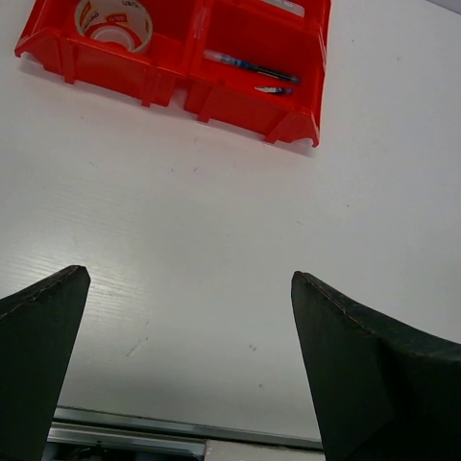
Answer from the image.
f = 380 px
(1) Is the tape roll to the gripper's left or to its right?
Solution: Should be left.
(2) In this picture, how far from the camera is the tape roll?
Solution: 44.6 cm or so.
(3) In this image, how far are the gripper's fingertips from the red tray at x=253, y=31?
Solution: Approximately 40.0 cm.
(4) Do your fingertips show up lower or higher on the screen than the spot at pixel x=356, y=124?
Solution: The fingertips are lower in the camera image.
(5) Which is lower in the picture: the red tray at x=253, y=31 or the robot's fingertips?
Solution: The robot's fingertips are lower in the picture.
